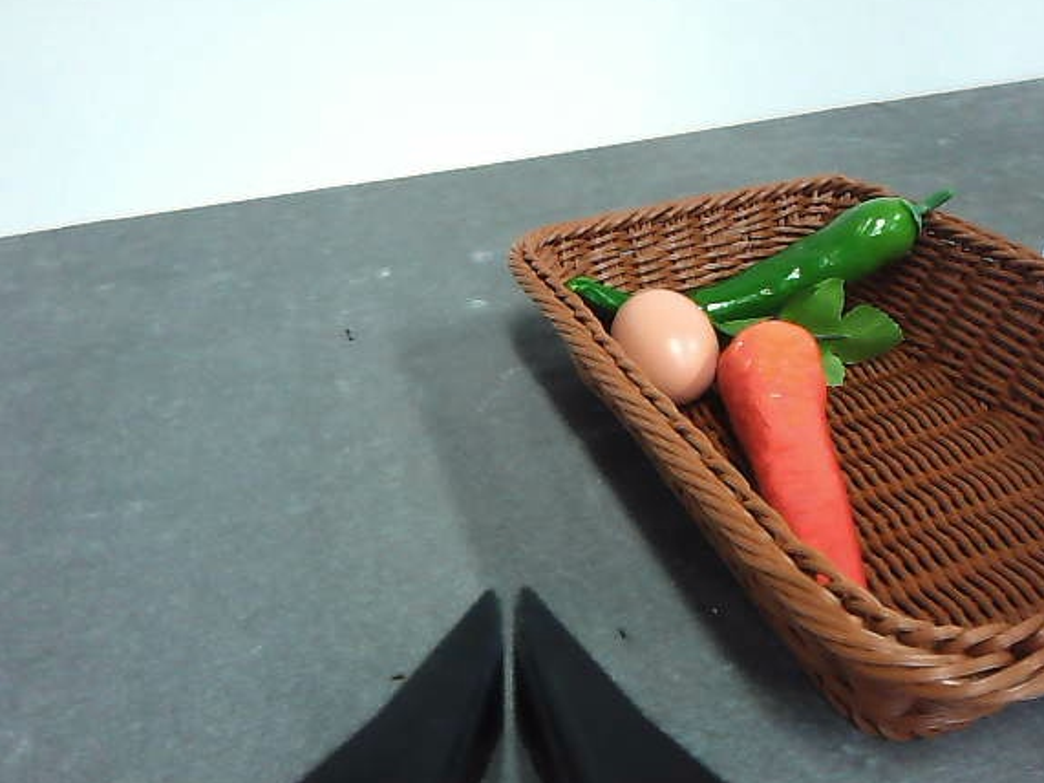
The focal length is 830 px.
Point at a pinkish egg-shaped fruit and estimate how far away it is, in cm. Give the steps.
Pixel: (664, 343)
Endpoints: (628, 298), (712, 382)
Size in the image = sqrt((712 - 628)^2 + (382 - 298)^2) = 119 px
Real size: about 5.3 cm
Distance from the camera = focal length * real size / size in the image = 830 * 5.3 / 119 = 37.0 cm
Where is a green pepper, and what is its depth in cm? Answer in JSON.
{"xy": [816, 262], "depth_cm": 39.3}
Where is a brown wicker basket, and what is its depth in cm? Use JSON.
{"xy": [935, 575], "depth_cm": 27.4}
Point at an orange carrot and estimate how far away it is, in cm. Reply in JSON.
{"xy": [790, 439], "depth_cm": 29.0}
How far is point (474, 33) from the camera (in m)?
0.668
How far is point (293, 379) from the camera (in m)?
0.442
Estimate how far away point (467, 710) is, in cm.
8.6
